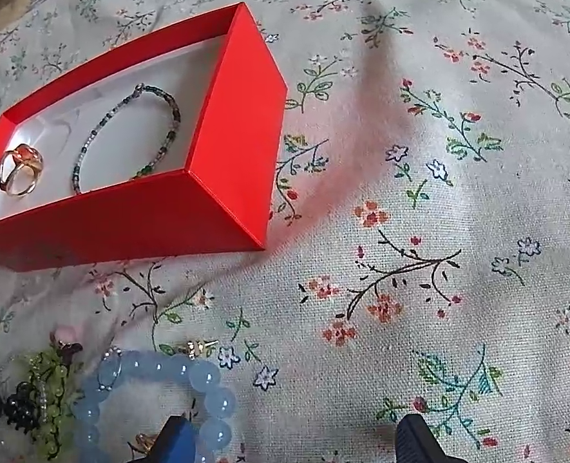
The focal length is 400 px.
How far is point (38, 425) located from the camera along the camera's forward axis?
0.507 feet

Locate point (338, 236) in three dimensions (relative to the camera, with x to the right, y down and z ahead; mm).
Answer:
(19, 1, 143)

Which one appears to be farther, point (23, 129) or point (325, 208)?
point (23, 129)

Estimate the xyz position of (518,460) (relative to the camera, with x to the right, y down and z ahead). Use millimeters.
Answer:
(78, 71, 98)

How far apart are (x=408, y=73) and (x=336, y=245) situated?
9.8cm

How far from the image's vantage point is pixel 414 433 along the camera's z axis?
9.1 centimetres

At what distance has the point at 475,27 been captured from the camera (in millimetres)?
190

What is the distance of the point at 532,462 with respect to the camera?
9.6 cm

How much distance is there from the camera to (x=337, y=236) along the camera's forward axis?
0.468 feet

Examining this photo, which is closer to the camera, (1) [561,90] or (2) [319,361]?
(2) [319,361]

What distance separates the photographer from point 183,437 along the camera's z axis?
100 mm

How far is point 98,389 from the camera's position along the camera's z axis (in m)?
0.15

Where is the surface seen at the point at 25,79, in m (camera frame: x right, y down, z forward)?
(-0.303, -0.201, 0.379)

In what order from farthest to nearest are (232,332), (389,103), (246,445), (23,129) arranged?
(23,129)
(389,103)
(232,332)
(246,445)

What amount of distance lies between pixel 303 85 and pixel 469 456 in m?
0.18

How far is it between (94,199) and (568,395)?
177 millimetres

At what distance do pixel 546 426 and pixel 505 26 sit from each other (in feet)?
0.69

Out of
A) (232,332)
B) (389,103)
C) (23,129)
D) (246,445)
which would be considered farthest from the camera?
(23,129)

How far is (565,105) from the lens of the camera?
0.16 m

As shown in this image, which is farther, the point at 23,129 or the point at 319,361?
the point at 23,129

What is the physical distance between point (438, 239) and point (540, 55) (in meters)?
0.14

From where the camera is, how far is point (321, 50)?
0.21m

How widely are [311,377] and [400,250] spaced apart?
0.06m
